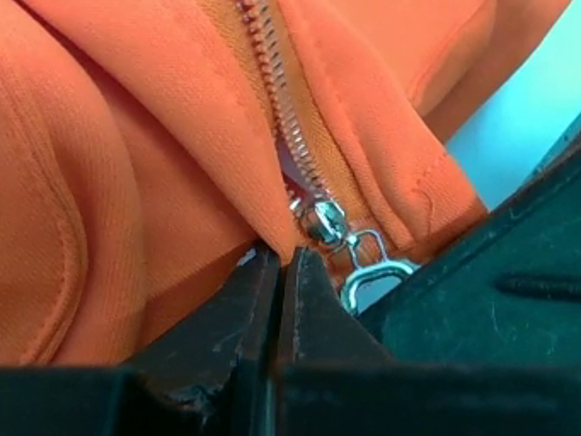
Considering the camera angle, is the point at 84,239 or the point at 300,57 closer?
the point at 84,239

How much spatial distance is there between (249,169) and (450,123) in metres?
0.11

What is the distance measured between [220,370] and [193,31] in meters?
0.07

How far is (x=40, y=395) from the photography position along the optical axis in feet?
0.11

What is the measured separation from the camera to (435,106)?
0.20 meters

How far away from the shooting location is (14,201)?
116mm

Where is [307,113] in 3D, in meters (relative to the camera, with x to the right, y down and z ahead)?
(0.004, -0.023, 0.144)

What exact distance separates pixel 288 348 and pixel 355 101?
2.87 inches

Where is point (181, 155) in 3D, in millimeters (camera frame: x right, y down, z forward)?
(-22, -12, 133)

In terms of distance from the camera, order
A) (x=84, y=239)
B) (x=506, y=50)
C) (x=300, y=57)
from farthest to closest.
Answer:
(x=506, y=50), (x=300, y=57), (x=84, y=239)

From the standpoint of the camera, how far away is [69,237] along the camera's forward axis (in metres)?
0.12

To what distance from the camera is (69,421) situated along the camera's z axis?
34 mm

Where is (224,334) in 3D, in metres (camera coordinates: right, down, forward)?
(-0.009, 0.016, 0.094)

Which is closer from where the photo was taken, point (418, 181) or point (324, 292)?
point (324, 292)

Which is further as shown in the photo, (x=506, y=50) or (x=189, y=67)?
(x=506, y=50)

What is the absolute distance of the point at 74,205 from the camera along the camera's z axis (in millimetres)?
121

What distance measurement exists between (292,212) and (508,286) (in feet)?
0.15

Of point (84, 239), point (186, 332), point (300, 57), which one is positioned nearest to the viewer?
point (186, 332)

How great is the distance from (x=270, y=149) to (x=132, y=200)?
2.8cm

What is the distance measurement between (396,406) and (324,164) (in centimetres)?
11.6

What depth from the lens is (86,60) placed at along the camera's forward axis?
0.12 meters

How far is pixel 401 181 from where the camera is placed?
5.85 inches

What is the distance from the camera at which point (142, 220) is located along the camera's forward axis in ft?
0.42
